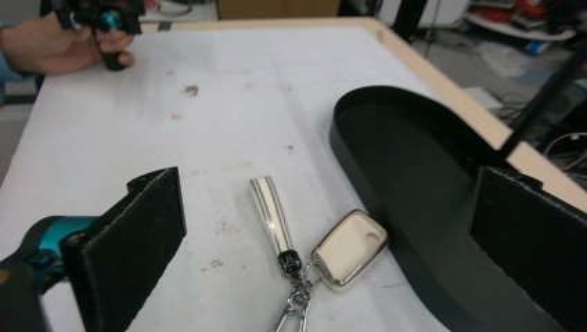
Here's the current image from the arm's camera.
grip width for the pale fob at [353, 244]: 4 centimetres
